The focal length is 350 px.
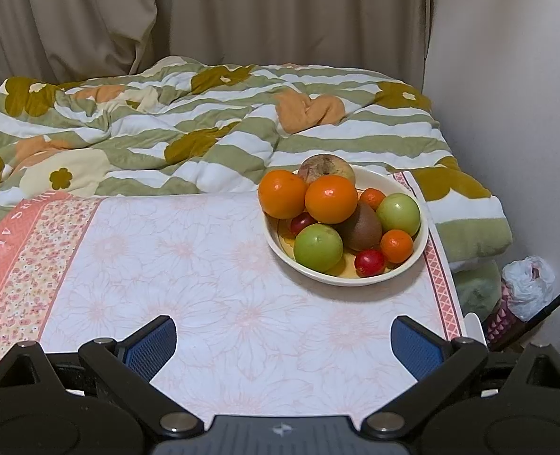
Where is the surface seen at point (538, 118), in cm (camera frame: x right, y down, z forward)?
(62.8, -27.0, 66.0)

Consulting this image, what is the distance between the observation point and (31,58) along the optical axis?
47.05 inches

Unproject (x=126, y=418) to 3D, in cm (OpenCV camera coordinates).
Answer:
(-2.8, 3.5, 5.4)

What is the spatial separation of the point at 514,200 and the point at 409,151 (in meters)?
0.326

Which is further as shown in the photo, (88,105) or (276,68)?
(276,68)

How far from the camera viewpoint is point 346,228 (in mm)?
388

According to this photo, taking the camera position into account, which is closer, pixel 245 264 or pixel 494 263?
pixel 245 264

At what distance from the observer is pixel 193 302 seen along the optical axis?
36.7cm

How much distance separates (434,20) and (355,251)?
1202mm

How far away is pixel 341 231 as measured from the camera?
1.287 ft

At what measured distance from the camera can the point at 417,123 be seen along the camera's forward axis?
941 millimetres

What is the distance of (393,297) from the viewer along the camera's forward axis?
0.366 meters

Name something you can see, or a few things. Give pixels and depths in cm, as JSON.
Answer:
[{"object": "bench", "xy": [205, 300], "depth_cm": 36.9}, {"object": "bowl", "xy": [412, 255], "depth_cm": 36.6}, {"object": "white plastic bag", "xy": [529, 284], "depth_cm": 66.6}]

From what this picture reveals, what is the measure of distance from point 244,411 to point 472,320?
236 mm

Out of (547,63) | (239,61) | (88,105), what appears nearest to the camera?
(547,63)

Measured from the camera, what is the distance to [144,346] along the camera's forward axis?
10.5 cm

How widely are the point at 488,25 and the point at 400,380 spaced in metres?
1.018

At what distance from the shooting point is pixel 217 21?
1304 mm
